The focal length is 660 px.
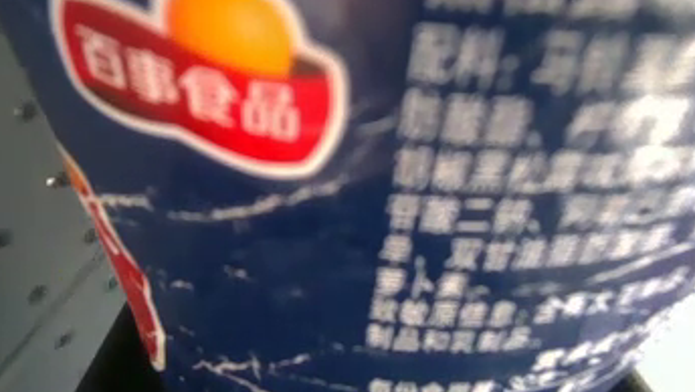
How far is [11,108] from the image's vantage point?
15.2 centimetres

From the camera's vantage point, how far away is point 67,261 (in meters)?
0.188

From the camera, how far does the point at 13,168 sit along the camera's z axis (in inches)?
6.22

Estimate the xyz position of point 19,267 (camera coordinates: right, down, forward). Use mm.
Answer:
(-89, 19, 170)

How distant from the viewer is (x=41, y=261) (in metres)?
0.177

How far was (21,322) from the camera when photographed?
0.576 feet

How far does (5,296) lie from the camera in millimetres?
167

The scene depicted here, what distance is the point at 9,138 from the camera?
0.505 feet

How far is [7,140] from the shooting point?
0.153 metres

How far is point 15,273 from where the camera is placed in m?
0.169
